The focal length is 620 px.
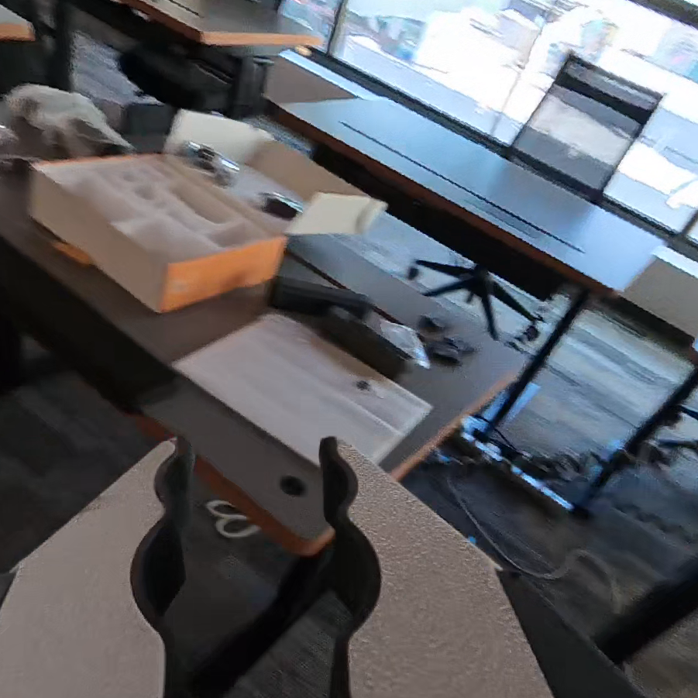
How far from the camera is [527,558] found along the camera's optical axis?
188.0 centimetres

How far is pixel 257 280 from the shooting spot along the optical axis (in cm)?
118.6

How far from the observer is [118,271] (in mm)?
1017

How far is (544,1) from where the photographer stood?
4010 millimetres

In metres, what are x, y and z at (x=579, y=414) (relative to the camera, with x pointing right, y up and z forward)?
(0.921, -0.319, 2.725)

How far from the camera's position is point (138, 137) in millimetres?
1575

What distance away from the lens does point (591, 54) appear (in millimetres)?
3956

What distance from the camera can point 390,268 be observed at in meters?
3.29

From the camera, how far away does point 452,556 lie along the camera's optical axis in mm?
95

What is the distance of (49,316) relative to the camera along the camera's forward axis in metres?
0.85
